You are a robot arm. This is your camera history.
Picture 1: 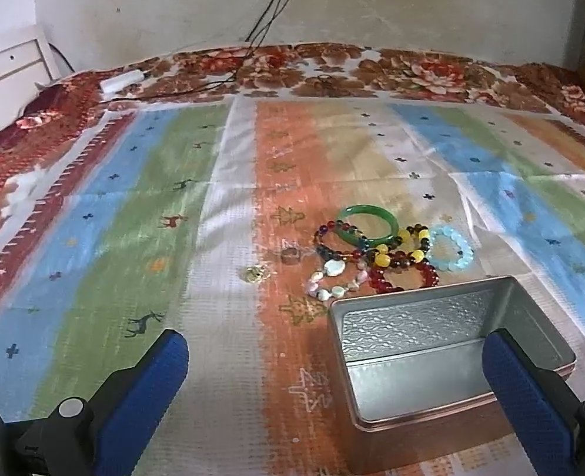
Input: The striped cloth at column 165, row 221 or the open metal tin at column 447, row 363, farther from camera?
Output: striped cloth
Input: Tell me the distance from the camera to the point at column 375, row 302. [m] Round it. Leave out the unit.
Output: 0.22
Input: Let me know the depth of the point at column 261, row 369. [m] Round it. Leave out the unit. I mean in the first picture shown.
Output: 0.26
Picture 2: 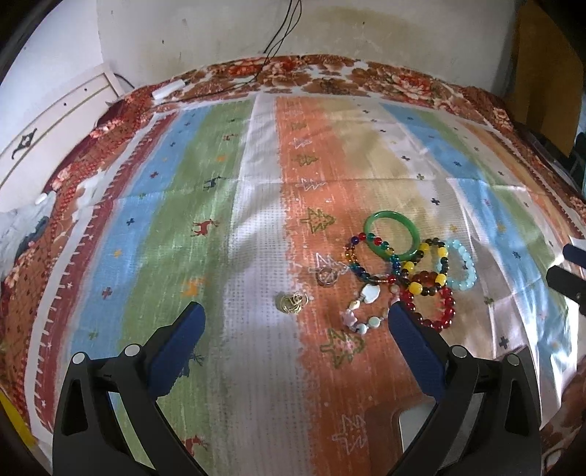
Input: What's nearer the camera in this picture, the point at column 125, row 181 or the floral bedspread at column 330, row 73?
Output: point at column 125, row 181
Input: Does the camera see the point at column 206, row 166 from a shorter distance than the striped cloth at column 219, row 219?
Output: no
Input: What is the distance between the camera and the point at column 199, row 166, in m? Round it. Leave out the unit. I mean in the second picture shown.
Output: 0.34
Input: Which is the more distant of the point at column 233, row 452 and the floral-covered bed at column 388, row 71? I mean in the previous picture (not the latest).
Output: floral-covered bed at column 388, row 71
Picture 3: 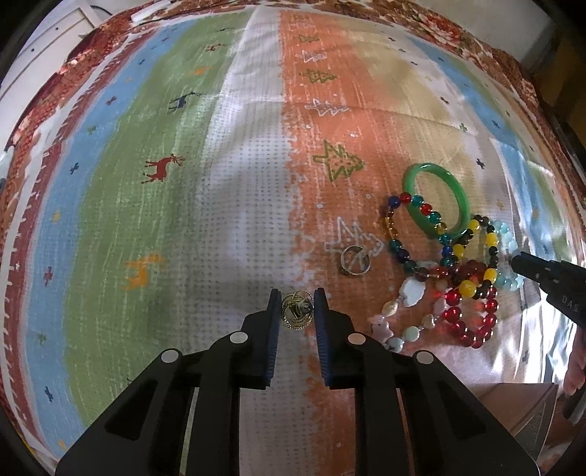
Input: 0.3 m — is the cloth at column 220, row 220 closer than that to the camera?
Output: yes
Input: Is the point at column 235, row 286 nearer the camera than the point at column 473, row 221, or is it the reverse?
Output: point at column 235, row 286
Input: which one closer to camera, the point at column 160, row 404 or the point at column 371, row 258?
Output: point at column 160, row 404
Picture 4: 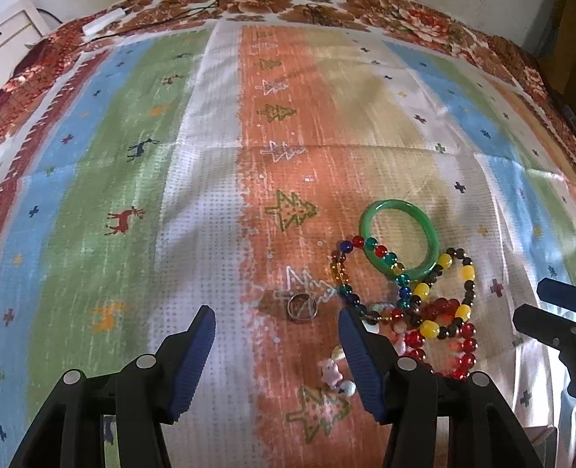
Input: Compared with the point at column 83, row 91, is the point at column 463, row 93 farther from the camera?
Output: yes
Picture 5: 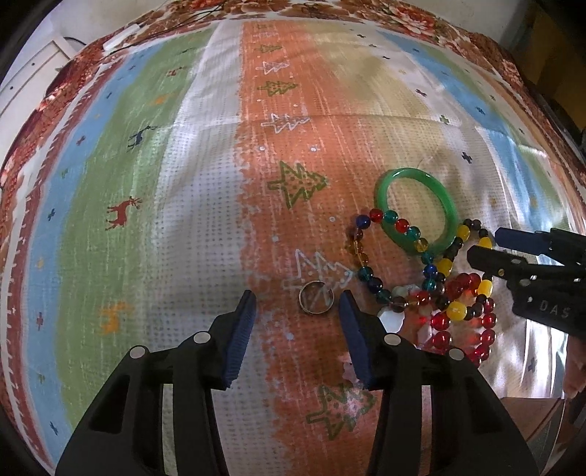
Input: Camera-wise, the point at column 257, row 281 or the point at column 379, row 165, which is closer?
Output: point at column 257, row 281
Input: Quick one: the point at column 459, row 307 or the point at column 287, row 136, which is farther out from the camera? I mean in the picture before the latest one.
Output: point at column 287, row 136
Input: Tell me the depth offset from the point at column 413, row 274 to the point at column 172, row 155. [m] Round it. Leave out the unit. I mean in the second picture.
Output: 0.15
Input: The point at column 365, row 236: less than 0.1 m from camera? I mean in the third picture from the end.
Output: no
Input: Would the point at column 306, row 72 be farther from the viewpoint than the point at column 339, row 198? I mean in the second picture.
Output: yes
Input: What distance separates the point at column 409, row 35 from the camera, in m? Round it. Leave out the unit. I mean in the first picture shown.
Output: 1.05
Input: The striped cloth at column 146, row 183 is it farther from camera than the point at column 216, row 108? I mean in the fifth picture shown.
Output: no
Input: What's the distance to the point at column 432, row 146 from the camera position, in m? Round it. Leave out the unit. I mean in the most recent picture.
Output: 0.18
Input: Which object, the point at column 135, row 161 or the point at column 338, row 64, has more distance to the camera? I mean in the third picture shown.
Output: point at column 338, row 64
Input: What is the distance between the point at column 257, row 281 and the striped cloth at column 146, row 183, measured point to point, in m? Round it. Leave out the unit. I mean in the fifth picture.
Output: 0.12
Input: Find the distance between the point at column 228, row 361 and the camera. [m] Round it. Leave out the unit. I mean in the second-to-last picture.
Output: 0.15
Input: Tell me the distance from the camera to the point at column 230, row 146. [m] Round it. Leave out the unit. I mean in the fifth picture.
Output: 0.16
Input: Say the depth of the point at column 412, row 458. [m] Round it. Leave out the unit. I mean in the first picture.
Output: 0.18
